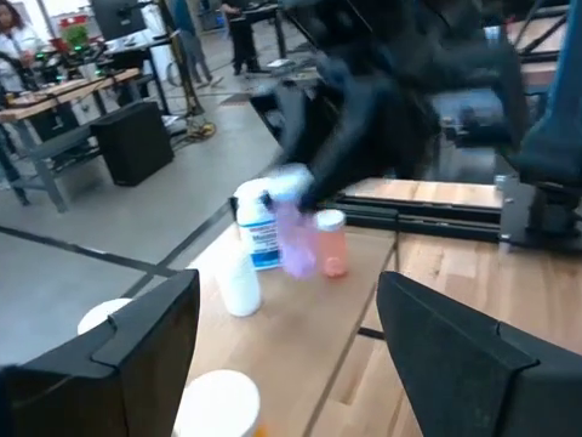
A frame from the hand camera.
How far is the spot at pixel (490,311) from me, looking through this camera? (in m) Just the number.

0.505

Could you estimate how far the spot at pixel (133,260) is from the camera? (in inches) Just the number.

91.4

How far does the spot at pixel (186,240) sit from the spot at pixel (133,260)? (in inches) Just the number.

13.2

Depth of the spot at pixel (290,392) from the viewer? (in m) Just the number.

0.274

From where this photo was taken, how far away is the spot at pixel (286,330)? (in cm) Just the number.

32.4

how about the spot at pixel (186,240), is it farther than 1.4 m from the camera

Yes

